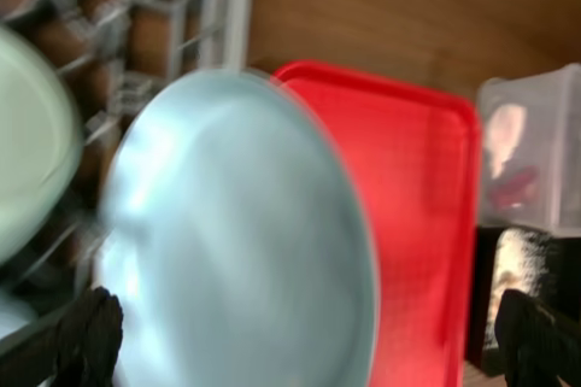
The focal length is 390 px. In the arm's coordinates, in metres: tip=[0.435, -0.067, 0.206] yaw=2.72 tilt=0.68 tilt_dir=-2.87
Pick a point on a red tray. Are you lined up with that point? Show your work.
Red tray: pixel (403, 128)
Spot straight below the gripper: (167, 219)
Offset right in the picture ≈ 0.253 m
Offset up in the picture ≈ 0.067 m
Picture right, in the arm's axes = (cos(yaw), sin(yaw)) = (cos(2.72), sin(2.72)) = (-0.912, 0.409)
Picture up, in the arm's axes = (-sin(yaw), cos(yaw)) = (-0.409, -0.912)
Move = offset right × picture right + offset up × picture up = 0.253 × (-0.912, 0.409) + 0.067 × (-0.409, -0.912) = (-0.258, 0.042) m
New position = tip + move = (0.435, -0.067) + (-0.258, 0.042) = (0.177, -0.025) m
Distance to move = √((-0.258)² + 0.042²) = 0.261 m
Lined up (within 0.02 m)? 0.261 ≥ 0.02, so no
